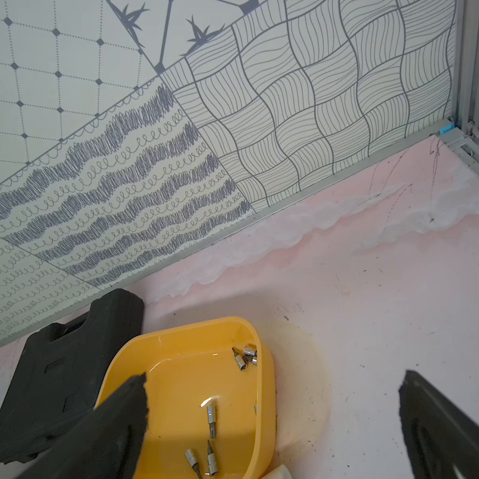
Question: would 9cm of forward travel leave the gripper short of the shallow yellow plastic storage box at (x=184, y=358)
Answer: yes

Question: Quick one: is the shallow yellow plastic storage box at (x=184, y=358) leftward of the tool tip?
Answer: yes

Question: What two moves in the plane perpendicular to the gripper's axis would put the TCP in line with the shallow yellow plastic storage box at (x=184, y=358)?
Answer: 13.2cm to the left, then 24.9cm down

